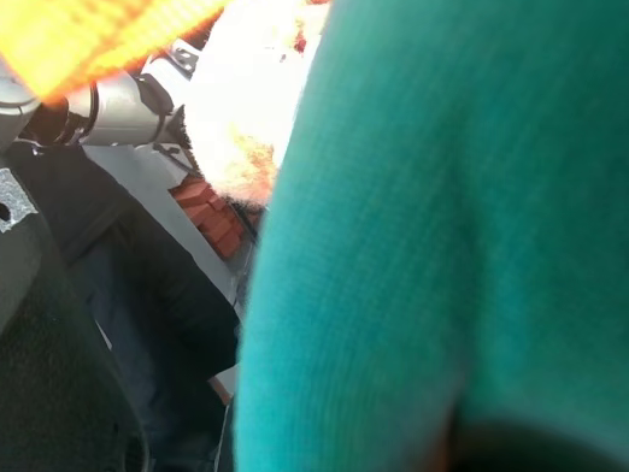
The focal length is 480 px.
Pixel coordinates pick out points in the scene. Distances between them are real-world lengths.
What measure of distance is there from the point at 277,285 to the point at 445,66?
0.097 ft

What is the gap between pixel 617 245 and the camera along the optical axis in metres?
0.052

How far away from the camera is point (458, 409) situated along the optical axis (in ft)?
0.197

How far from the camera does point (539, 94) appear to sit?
49 millimetres

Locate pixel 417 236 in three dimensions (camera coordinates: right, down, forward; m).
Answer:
(0.011, 0.000, 0.053)

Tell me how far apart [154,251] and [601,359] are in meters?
0.828

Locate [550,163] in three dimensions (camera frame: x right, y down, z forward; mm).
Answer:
(25, -8, 50)

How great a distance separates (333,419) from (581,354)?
0.098 feet

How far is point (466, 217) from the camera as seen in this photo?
0.053 m

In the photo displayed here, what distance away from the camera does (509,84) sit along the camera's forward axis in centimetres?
4.9

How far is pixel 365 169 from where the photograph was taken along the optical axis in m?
0.053

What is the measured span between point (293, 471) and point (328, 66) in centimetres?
4.6

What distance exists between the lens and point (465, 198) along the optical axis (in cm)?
5.2

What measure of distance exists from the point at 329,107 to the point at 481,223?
0.021 metres

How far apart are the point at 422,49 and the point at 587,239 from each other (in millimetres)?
27

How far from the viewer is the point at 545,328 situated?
0.054 meters

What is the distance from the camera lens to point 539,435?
6.0 centimetres

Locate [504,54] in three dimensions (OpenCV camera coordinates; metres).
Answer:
(0.019, -0.018, 0.049)
